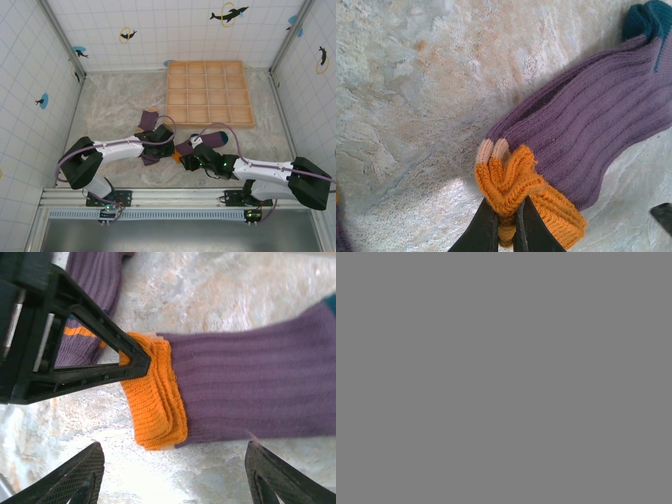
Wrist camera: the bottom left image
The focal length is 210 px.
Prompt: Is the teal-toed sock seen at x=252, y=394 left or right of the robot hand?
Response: right

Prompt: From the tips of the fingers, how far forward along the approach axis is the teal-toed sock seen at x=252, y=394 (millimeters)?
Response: about 49 millimeters

